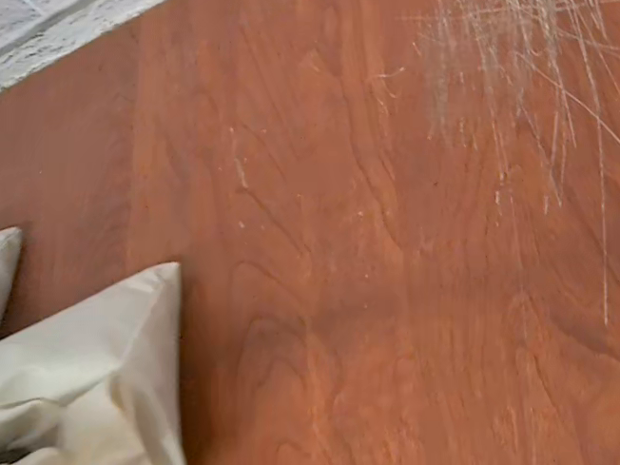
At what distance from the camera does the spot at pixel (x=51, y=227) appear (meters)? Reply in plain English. 0.557 metres from the camera.
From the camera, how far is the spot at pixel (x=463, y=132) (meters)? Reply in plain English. It's 0.360 metres away.
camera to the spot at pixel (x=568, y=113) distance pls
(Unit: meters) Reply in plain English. The depth is 0.325 metres.
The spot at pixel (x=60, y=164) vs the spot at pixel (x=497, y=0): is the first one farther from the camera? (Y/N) Y
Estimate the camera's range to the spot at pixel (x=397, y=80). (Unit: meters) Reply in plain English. Looks like 0.403 metres.
